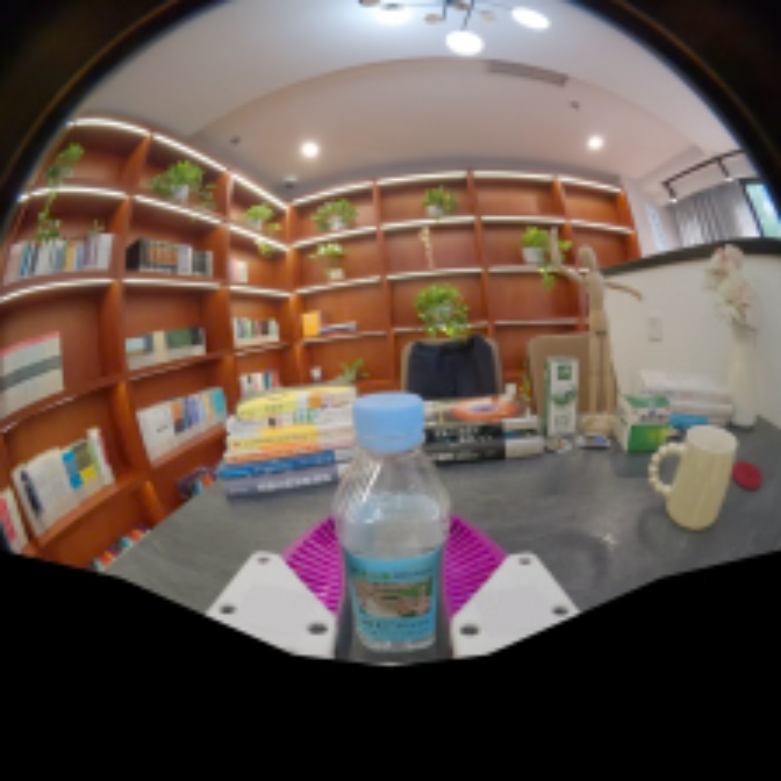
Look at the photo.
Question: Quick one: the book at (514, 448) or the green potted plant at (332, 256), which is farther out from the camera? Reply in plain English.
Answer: The green potted plant.

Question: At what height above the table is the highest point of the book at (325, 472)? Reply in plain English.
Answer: Its top is 1.9 cm up.

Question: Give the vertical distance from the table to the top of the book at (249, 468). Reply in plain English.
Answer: It reaches 3.8 cm.

